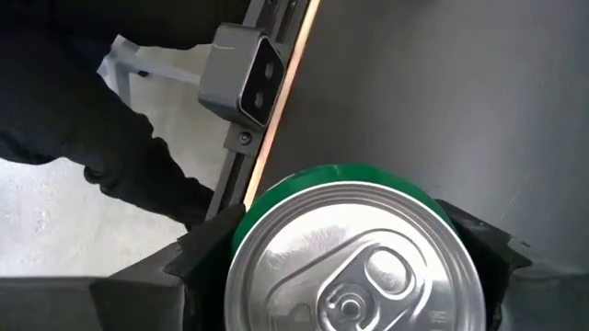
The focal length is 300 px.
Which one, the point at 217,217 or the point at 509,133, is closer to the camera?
the point at 217,217

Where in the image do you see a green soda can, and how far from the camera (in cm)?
(354, 253), 7.0 cm

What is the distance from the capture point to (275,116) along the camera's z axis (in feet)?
0.626

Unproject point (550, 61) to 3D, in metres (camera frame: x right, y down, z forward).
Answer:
(0.144, -0.060, 0.168)

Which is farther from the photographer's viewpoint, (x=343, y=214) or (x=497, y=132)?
(x=497, y=132)

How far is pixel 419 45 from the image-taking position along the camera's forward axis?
0.180 meters

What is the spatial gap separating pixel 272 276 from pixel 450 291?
41 millimetres

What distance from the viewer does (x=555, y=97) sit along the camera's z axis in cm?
16.7

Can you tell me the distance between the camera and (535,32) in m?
0.171

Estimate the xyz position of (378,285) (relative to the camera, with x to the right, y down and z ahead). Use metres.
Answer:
(0.019, 0.028, 0.069)

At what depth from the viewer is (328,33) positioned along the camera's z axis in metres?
0.190

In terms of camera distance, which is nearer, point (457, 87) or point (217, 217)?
point (217, 217)

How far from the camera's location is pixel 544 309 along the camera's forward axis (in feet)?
0.172

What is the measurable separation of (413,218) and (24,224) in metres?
1.299

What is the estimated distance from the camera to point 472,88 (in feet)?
0.570

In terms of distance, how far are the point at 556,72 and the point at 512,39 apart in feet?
0.100

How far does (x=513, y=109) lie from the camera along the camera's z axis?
17.0cm

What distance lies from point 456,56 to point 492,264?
0.494ft
